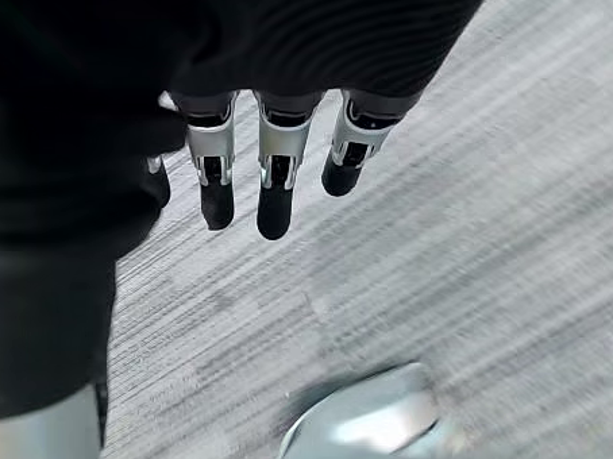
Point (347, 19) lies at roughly 6 cm from the camera.
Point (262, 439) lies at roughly 53 cm from the camera.
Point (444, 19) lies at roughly 7 cm from the camera.
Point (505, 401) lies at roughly 49 cm from the camera.
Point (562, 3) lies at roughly 56 cm from the camera.
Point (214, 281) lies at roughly 58 cm from the camera.
